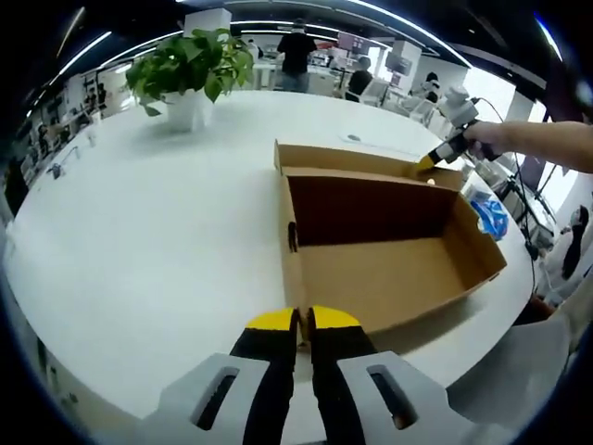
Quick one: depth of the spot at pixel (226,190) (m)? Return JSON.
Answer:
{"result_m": 0.295}
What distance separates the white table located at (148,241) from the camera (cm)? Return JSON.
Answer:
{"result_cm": 20.7}
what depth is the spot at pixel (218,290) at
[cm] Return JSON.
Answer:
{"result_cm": 18.8}
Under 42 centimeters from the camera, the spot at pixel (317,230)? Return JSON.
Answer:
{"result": true}
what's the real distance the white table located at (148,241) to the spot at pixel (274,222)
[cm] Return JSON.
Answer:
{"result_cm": 18.6}
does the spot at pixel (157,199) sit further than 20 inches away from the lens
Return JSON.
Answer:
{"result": false}
